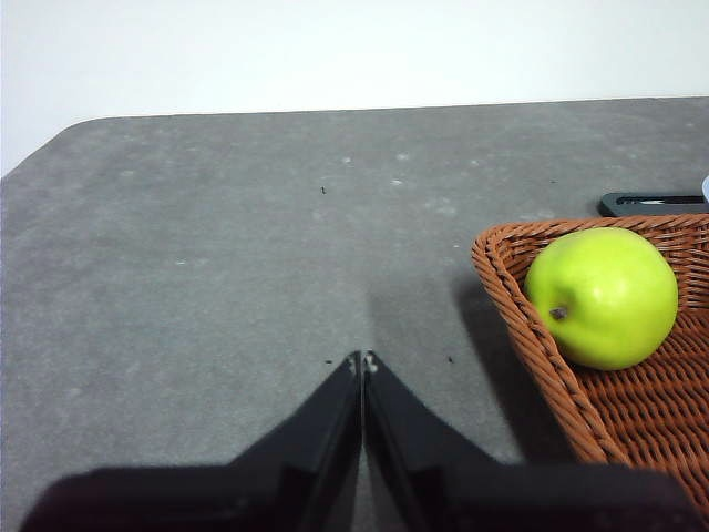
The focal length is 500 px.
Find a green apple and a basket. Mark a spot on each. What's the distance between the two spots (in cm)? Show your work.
Green apple: pixel (599, 285), depth ≈ 23.6 cm
Basket: pixel (638, 416), depth ≈ 24.7 cm
Gap in the image plane ≈ 6.9 cm
Depth gap = 24.7 − 23.6 = 1.1 cm
Total distance = √(gap in the image plane² + depth gap²) = √(6.9² + 1.1²) = 7.0 cm
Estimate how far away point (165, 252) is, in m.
0.408
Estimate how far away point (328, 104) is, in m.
0.732
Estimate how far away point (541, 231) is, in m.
0.305
